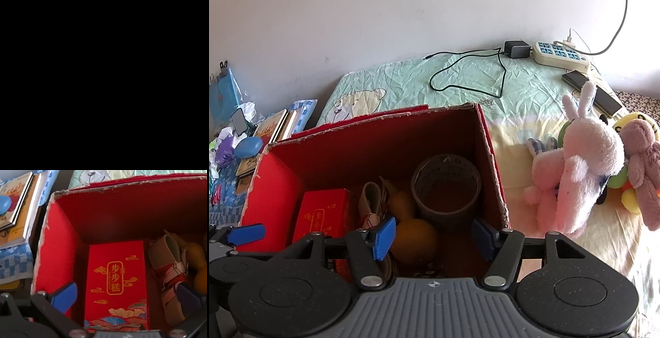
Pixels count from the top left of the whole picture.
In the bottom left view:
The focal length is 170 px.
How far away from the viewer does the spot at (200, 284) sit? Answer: Close to 19.6 centimeters.
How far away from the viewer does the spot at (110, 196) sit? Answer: Close to 20.6 centimeters.
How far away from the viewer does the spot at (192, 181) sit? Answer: Close to 17.4 centimeters.
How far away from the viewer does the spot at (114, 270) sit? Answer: Close to 23.1 centimeters.
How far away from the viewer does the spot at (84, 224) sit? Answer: Close to 26.1 centimeters.
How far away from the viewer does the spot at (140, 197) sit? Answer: Close to 20.6 centimeters.
